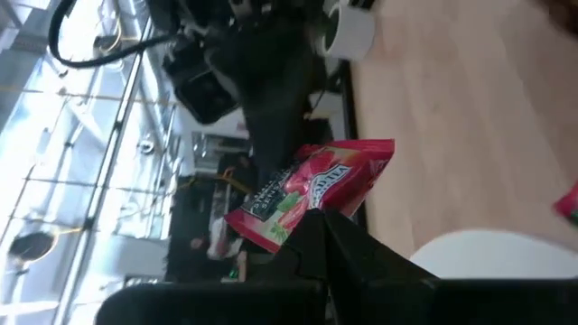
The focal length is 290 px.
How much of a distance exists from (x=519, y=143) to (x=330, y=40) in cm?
42.2

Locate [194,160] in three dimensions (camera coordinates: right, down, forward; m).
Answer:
(-1.287, -0.071, 3.886)

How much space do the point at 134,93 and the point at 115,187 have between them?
128.6 centimetres

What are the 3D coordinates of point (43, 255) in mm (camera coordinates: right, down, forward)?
(-2619, 956, 3057)

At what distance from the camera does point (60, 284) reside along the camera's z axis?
3.033m

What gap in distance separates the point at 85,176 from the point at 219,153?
5.281 ft

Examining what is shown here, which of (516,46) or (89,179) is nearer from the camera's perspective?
(516,46)

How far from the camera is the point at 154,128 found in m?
3.848

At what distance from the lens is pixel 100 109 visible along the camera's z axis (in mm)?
3694

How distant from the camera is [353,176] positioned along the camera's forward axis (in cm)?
12.1

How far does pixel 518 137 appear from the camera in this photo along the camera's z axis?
25.7cm

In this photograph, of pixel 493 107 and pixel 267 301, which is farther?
pixel 493 107

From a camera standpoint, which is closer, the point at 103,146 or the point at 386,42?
the point at 386,42

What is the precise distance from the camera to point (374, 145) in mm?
130

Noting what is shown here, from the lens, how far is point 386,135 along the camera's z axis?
18.47 inches

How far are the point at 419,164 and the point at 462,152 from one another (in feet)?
0.234

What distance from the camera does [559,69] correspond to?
0.231m
